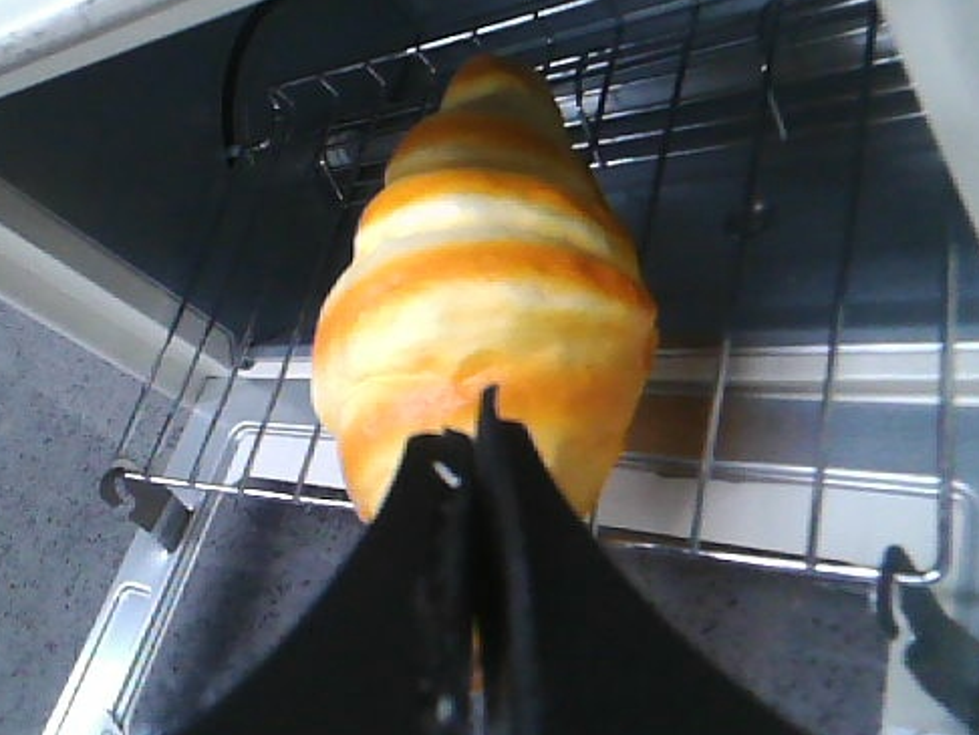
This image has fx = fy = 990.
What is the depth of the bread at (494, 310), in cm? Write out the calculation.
Real span ≈ 6.7 cm
Endpoints: (352, 261), (651, 364)
Span in the image = √((651 - 352)² + (364 - 261)²) = 316 px
Distance = focal length · real span / span in the image = 990 · 6.7 / 316 = 21.0 cm
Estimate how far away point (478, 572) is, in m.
0.10
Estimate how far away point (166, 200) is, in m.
0.34
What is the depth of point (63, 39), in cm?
17.6
